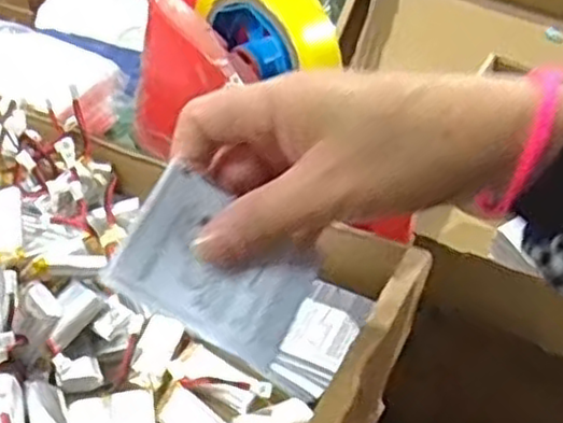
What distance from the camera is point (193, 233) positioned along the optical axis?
0.937 feet

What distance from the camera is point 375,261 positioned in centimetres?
38.1

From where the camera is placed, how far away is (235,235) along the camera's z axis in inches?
10.92

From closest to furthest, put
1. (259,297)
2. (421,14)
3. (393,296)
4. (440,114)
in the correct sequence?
1. (440,114)
2. (259,297)
3. (393,296)
4. (421,14)

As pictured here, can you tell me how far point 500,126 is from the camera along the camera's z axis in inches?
10.32

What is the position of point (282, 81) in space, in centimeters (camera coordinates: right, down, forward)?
(0.0, -4.5, 27.3)

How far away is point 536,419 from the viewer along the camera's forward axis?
767 mm

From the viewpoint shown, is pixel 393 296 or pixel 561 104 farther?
pixel 393 296

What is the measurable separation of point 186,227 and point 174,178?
1.9cm

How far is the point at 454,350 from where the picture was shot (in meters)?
0.776

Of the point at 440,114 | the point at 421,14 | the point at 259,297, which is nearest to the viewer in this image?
the point at 440,114

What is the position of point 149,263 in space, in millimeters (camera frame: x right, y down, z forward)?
(-49, 19, 280)

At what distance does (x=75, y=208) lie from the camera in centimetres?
39.7

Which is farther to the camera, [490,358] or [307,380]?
[490,358]

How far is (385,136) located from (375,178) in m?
0.015

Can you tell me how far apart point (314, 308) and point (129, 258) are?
127 mm

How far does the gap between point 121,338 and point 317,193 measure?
0.455 feet

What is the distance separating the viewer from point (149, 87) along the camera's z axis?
1.555 ft

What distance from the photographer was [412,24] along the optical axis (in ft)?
3.879

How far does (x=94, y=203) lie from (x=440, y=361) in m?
0.493

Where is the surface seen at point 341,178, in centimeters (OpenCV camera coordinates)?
(2.0, -1.1, 26.6)

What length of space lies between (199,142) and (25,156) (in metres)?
0.147

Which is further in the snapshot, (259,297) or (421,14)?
(421,14)
